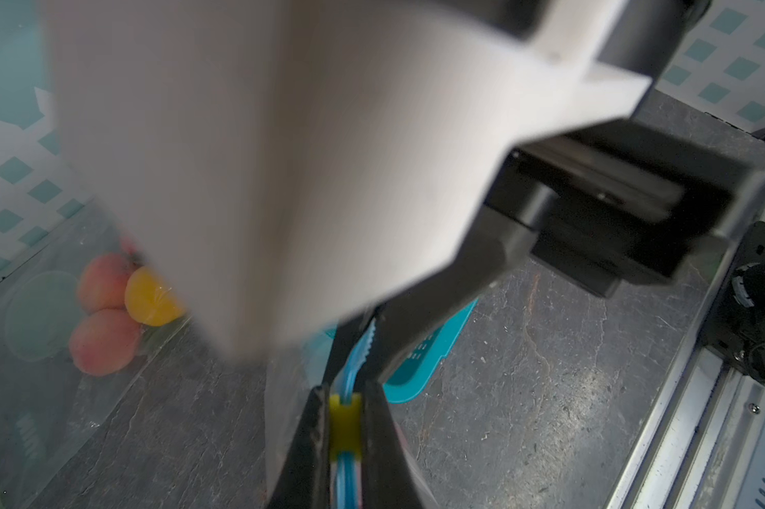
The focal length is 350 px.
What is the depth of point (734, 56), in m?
0.528
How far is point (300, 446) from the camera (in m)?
0.073
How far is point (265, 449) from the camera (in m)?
0.384
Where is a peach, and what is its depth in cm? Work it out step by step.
Pixel: (104, 341)
Edge pixels: (82, 320), (126, 364)
Size in pixels = √((126 - 82)² + (364 - 320)²) = 62 px
Actual size ≈ 6.9 cm
Depth = focal length × actual size / size in pixels = 350 × 6.9 / 62 = 39.0 cm
